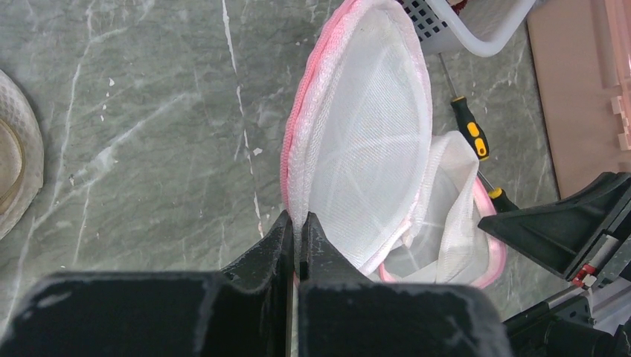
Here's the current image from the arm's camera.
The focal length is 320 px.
Prompt: Can you measure the surface at (208, 36) to the surface at (376, 257)? In centimeters, please. Digits only.
Response: 24.1

Prompt: Farther one, the surface at (575, 152) or the surface at (338, 133)?
Response: surface at (575, 152)

Prompt: Based on this photo, what's the distance between the surface at (126, 190) and the surface at (190, 203)? In centimeters, please. Digits only.
Response: 4.9

Prompt: Would the surface at (208, 36) be more than 20 cm from the camera in this shot?
Response: Yes.

Prompt: What's the range from the camera to the surface at (153, 268)? In centimeters, please. Digits only.
Response: 25.3

